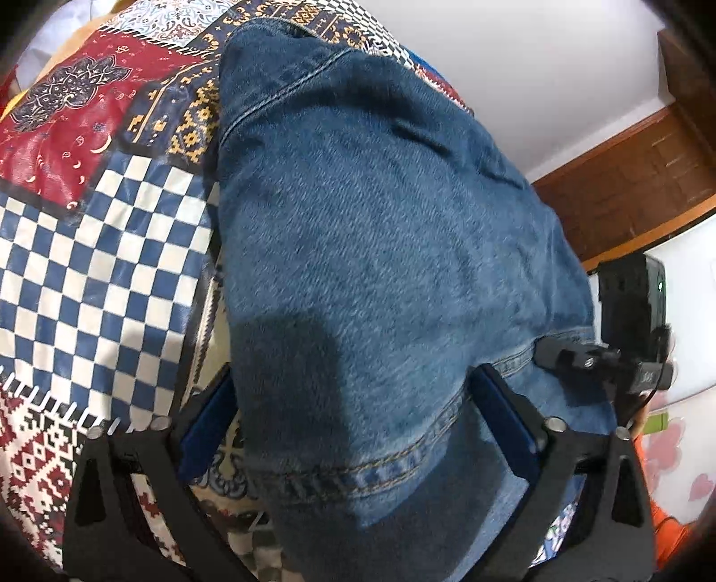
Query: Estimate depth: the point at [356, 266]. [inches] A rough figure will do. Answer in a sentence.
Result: The range from the camera to the point at [356, 266] is 3 in.
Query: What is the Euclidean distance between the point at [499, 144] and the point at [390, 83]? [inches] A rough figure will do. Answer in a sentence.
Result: Measured point to point, the point at [499, 144] and the point at [390, 83] are 79 in apart.
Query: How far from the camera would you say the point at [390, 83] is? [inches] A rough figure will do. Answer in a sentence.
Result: In camera coordinates, the point at [390, 83] has a depth of 3 in.
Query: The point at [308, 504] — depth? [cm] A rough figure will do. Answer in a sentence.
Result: Looking through the camera, the point at [308, 504] is about 6 cm away.
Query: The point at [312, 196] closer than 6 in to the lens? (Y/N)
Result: Y
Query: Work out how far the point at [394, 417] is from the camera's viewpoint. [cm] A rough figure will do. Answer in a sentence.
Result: From the viewpoint of this photo, the point at [394, 417] is 7 cm away.
